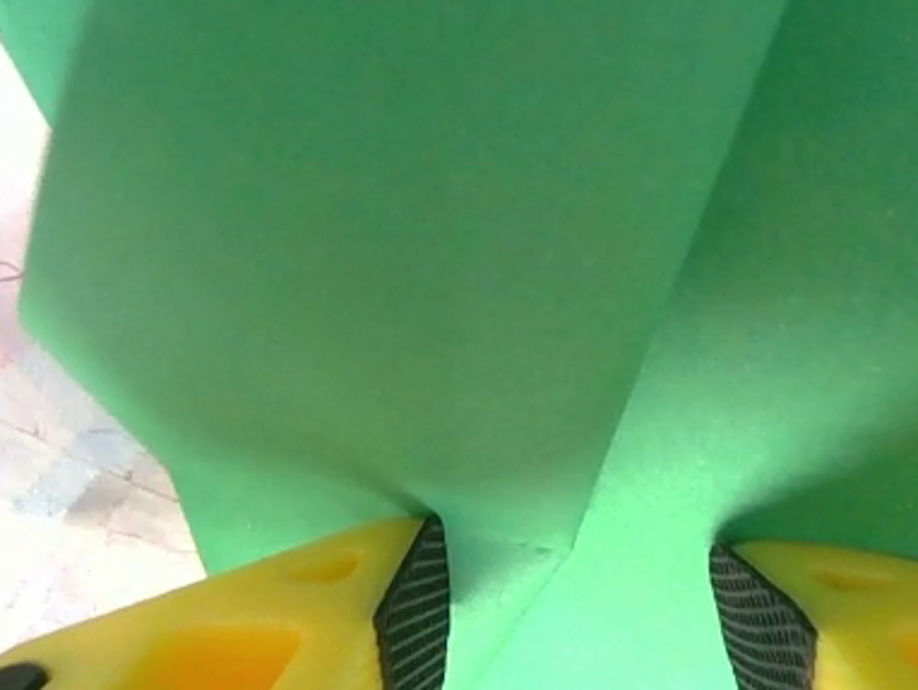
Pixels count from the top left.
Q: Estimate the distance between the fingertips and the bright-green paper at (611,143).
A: 5.1 centimetres
